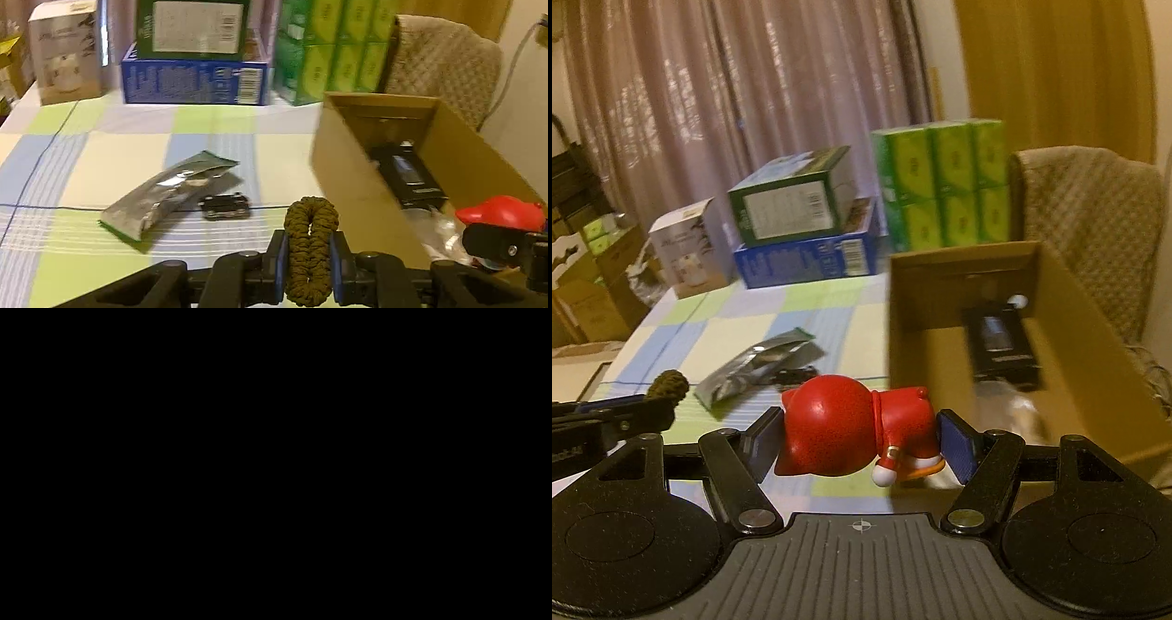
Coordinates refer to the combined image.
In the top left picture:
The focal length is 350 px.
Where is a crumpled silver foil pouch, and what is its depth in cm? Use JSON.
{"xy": [166, 198], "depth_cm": 38.6}
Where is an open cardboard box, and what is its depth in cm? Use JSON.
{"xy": [348, 157], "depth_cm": 41.8}
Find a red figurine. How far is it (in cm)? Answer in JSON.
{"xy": [504, 213], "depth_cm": 17.2}
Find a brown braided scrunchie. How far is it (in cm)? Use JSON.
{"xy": [311, 251], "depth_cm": 12.9}
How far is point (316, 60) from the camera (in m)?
0.672
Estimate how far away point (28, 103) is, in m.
0.532
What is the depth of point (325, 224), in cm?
13.5
